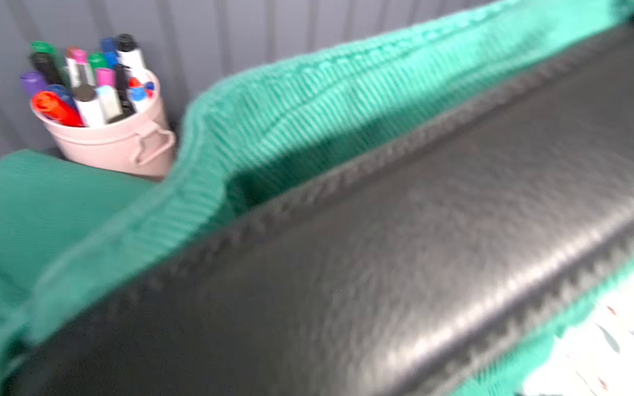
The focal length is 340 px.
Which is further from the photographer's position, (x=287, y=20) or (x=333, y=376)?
(x=287, y=20)

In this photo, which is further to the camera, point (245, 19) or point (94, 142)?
point (245, 19)

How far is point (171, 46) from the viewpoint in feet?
1.327

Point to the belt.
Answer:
(406, 258)

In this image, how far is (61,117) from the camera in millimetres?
304

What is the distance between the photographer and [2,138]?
411 millimetres

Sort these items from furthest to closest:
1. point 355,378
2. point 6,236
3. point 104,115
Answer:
1. point 6,236
2. point 104,115
3. point 355,378

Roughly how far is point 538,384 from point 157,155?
1.406 ft

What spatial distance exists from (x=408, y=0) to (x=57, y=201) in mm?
476

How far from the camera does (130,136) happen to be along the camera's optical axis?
1.093ft

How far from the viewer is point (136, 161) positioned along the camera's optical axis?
352 mm

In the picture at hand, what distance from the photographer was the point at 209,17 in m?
0.395

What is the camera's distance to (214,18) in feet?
1.307

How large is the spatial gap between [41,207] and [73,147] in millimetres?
56

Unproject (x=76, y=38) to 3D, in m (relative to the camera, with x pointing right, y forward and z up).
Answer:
(-0.231, 0.364, 0.149)

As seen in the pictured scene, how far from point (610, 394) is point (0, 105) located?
66.5 centimetres

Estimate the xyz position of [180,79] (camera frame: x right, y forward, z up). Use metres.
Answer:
(-0.162, 0.438, 0.137)

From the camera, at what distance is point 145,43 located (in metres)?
0.392
